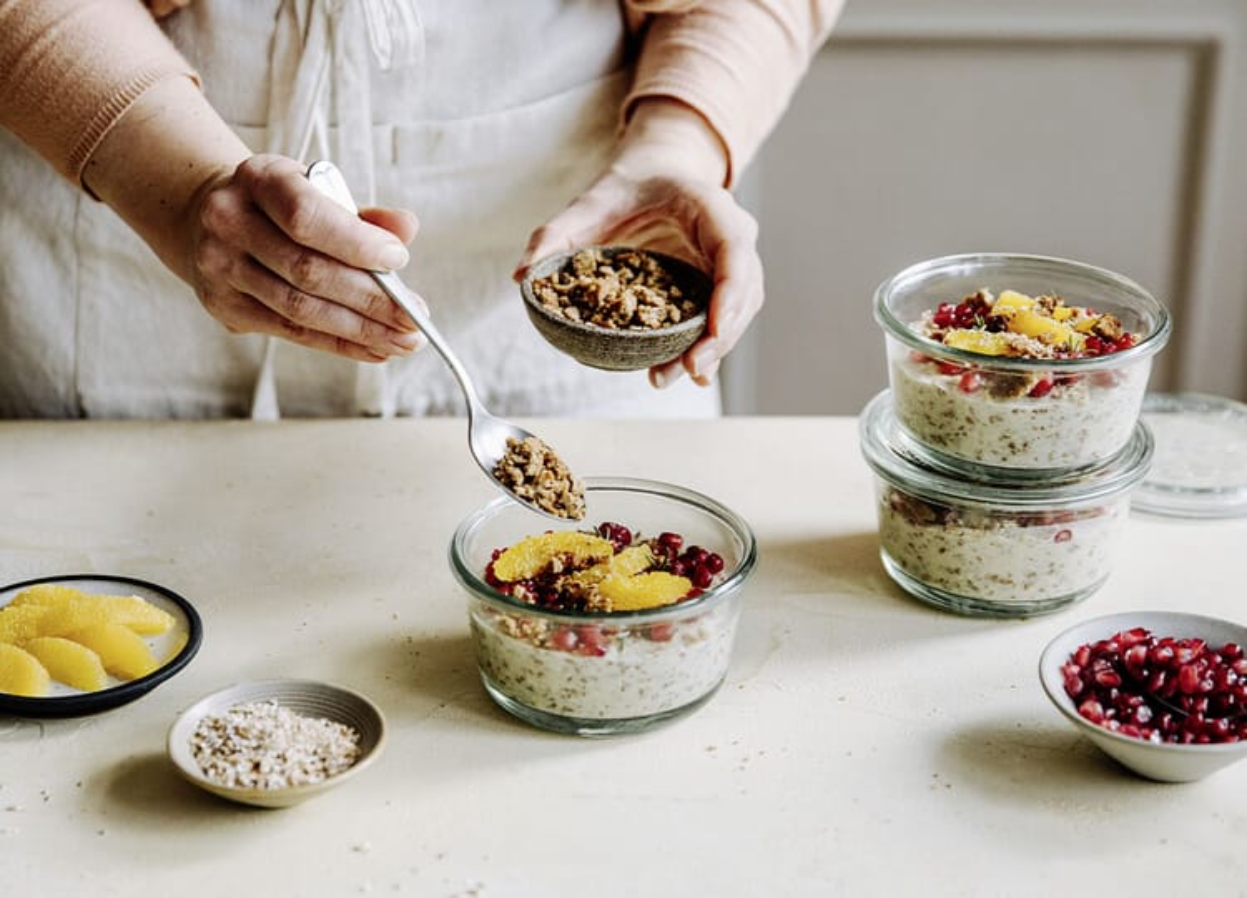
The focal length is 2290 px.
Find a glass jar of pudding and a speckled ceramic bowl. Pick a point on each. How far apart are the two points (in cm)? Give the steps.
Glass jar of pudding: at (996, 524), depth: about 86.1 cm
Speckled ceramic bowl: at (296, 704), depth: about 79.6 cm
Offset in the image plane: about 26.1 cm
Depth offset = 86.1 - 79.6 = 6.5 cm
Straight-line distance = sqrt(offset in the image plane^2 + depth offset^2) = sqrt(26.1^2 + 6.5^2) = 26.9 cm
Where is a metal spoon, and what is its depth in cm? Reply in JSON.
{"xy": [478, 416], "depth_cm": 88.3}
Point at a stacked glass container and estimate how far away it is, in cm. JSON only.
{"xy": [1008, 441], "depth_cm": 84.9}
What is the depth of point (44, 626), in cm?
82.7
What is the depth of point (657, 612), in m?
0.785
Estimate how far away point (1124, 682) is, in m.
0.796
